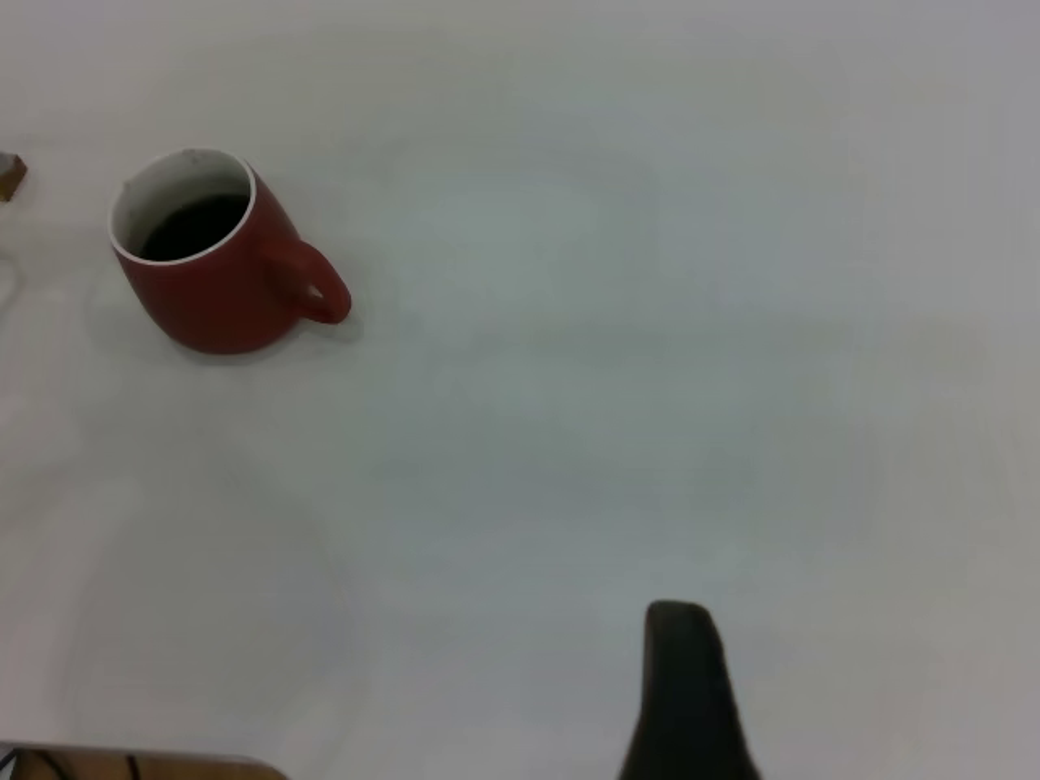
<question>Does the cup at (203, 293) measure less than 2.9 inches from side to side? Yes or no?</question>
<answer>no</answer>
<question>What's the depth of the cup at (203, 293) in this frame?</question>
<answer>51.2 centimeters</answer>
